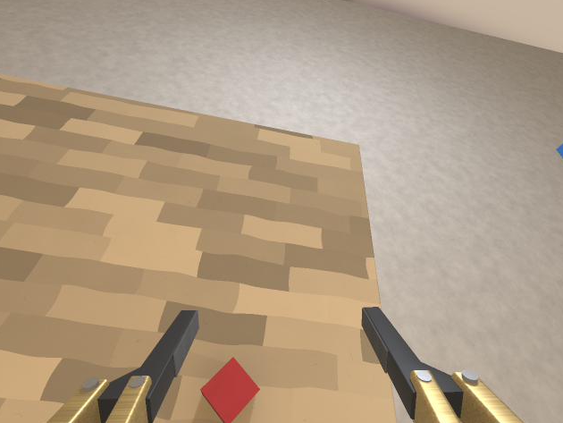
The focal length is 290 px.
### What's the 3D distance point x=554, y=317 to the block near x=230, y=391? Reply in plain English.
Estimated: 64.7 in.

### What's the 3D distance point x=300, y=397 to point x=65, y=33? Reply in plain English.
Estimated: 106.5 in.

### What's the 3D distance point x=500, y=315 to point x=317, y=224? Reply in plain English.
Estimated: 49.2 in.

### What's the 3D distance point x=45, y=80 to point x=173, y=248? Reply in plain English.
Estimated: 76.3 in.

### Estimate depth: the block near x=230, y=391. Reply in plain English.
11.0 in from the camera.

